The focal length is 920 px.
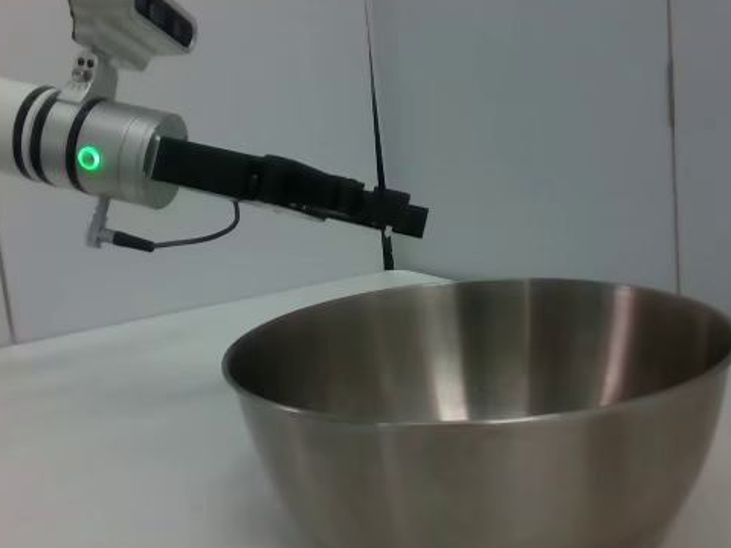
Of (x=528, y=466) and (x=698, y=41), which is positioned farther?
(x=698, y=41)

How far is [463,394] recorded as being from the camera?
56.2 cm

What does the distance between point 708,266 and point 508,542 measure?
0.400 meters

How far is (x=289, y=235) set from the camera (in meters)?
1.035

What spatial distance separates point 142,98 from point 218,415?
397 mm

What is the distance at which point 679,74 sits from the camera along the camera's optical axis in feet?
2.246

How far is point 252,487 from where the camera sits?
21.52 inches

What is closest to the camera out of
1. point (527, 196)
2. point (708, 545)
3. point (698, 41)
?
point (708, 545)

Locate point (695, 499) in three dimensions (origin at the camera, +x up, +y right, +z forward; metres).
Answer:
(-0.113, 0.165, 0.476)

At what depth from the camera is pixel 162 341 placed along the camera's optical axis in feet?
2.902

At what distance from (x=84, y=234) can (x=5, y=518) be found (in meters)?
0.429

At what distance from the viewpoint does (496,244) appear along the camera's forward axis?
929 millimetres

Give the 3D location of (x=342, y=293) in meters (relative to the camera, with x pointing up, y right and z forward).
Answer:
(-0.022, -0.025, 1.014)

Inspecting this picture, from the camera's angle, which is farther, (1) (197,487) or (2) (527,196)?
(2) (527,196)

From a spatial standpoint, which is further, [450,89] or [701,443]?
[450,89]

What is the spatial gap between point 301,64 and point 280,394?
580 mm

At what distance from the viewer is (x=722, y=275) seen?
2.286ft

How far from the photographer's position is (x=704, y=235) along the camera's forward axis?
0.703 metres

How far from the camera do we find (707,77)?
0.665m

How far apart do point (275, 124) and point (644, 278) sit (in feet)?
1.429

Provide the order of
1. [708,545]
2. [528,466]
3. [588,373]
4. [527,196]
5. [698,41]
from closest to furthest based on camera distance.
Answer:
[528,466] → [708,545] → [588,373] → [698,41] → [527,196]

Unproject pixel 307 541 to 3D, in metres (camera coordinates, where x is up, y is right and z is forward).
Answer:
(-0.137, -0.030, 0.479)

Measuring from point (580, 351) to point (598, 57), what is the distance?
32.4 centimetres
